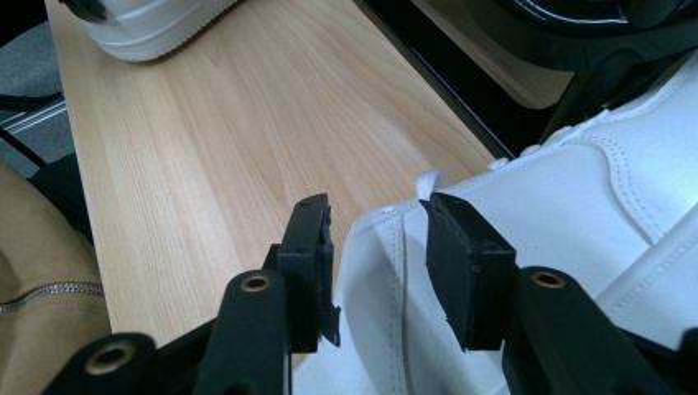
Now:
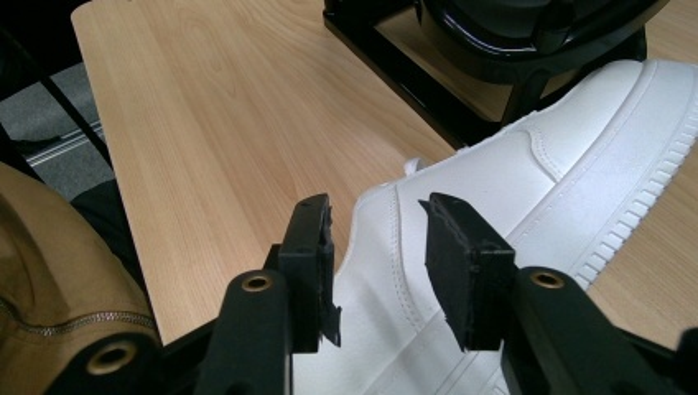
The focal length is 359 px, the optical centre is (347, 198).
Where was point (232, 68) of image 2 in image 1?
[217, 29]
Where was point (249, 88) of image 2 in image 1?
[235, 54]
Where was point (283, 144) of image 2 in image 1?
[272, 127]
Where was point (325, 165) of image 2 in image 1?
[320, 156]
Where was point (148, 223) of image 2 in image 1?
[112, 220]
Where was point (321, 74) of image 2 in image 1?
[322, 39]
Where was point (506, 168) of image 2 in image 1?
[567, 207]
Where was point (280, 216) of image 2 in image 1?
[264, 220]
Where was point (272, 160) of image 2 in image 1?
[257, 147]
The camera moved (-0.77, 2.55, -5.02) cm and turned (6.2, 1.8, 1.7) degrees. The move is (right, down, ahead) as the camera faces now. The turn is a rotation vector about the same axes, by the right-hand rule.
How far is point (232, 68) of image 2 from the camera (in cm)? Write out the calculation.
Match in image 1: (217, 29)
Lens distortion: small
With the camera's turn undone = (217, 29) rotated by (-6.2, -1.8, -1.7) degrees = (206, 77)
Shift in x = 206 - 232 = -26 px
Pixels from centre = 206 - 347 = -141 px
Depth = (focal length * move right - pixels from centre * move ahead) / shift = (359 * (-0.77) - (-141) * (-5.02)) / (-26) = (-276.43 - 707.82) / (-26) = -984.25 / (-26) = 37.9 cm
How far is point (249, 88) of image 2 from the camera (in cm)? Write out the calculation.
Match in image 1: (235, 54)
Lens distortion: small
With the camera's turn undone = (235, 54) rotated by (-6.2, -1.8, -1.7) degrees = (223, 100)
Shift in x = 223 - 249 = -26 px
Pixels from centre = 223 - 347 = -124 px
Depth = (focal length * move right - pixels from centre * move ahead) / shift = (359 * (-0.77) - (-124) * (-5.02)) / (-26) = (-276.43 - 622.48) / (-26) = -898.91 / (-26) = 34.6 cm
